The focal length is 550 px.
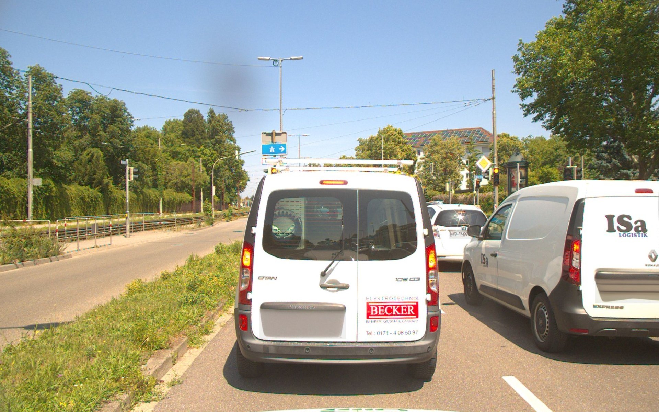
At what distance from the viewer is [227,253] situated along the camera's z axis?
1432cm

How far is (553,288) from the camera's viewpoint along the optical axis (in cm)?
577

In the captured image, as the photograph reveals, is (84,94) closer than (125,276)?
No

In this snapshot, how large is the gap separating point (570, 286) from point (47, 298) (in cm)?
796

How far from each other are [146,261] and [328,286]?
1239 cm

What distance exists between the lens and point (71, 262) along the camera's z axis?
1557cm

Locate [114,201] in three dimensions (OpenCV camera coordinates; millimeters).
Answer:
(-23594, -142, 59425)

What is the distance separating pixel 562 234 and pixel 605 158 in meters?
60.1

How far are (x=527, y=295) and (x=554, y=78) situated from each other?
35.1m

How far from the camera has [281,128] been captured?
93.6ft

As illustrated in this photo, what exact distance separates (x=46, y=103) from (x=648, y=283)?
47.1 meters

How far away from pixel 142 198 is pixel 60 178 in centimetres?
1642

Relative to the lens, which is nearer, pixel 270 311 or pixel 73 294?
pixel 270 311

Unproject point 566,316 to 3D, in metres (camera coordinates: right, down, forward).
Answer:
(2.30, 1.08, 5.52)

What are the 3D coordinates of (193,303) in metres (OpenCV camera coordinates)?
(-1.82, 1.23, 7.12)

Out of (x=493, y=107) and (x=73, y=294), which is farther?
(x=493, y=107)

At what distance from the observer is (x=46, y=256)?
15.5 meters

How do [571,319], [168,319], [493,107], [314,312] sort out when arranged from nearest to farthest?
[314,312], [571,319], [168,319], [493,107]

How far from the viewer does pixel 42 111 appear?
137 ft

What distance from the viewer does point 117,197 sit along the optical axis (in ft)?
197

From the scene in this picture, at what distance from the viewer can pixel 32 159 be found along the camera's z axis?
135 feet

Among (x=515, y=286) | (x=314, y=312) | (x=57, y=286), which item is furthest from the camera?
(x=57, y=286)

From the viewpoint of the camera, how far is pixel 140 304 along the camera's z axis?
7318mm
